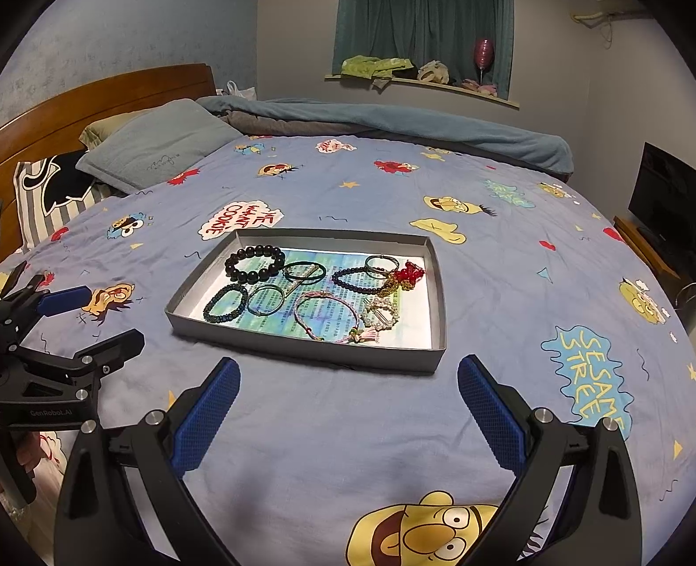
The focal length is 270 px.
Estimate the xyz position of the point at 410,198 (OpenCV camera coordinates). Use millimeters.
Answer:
(133, -181, 554)

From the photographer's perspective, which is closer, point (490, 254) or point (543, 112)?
point (490, 254)

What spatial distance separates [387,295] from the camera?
1.041 feet

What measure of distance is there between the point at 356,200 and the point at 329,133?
711mm

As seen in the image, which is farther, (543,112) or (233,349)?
(543,112)

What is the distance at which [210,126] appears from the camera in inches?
38.43

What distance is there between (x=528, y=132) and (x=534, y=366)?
3.793 ft

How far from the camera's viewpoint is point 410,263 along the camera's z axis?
1.145 ft

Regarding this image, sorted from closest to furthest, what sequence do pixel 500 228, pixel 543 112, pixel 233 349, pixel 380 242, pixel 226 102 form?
1. pixel 233 349
2. pixel 380 242
3. pixel 500 228
4. pixel 226 102
5. pixel 543 112

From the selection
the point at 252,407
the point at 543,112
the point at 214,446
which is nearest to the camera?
the point at 214,446

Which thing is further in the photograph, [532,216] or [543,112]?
[543,112]

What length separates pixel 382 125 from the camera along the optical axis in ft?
3.327

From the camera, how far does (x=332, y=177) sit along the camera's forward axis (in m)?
0.653

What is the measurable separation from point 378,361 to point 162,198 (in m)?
0.675

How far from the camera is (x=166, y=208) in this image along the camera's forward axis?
52.5 cm

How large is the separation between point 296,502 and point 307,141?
1094 mm

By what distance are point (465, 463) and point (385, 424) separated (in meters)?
0.073

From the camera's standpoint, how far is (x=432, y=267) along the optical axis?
12.62 inches

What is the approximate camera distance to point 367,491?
0.150 meters

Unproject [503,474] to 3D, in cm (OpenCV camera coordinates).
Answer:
(11.9, 14.6, 14.4)

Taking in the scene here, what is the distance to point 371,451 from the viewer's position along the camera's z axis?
0.175 metres

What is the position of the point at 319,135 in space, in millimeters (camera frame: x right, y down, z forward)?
(-122, -642, 1056)

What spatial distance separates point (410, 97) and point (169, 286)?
222.1 cm
